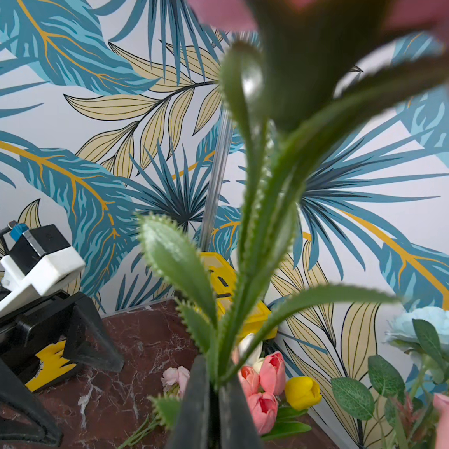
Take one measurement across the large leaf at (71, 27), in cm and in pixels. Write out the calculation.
True size: about 15.5 cm
Edge pixels: (36, 59), (92, 10)
Size in pixels = sqrt((92 - 36)^2 + (59 - 10)^2) = 74 px
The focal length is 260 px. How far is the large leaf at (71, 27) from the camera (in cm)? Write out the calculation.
Depth = focal length * true size / size in pixels = 260 * 15.5 / 74 = 54.5 cm
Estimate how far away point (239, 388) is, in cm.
7.7
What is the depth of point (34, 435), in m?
0.20
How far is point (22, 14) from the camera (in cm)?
50.5
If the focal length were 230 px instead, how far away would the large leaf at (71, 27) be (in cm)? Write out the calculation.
Depth = focal length * true size / size in pixels = 230 * 15.5 / 74 = 48.2 cm
